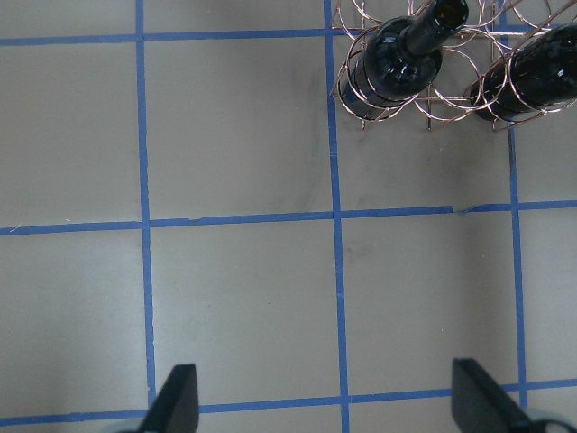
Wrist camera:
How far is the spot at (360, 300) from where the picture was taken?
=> Roughly 54.0 cm
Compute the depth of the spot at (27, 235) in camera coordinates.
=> Roughly 52.0 cm
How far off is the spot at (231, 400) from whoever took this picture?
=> Roughly 53.0 cm
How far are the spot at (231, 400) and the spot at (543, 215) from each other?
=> Roughly 47.5 cm
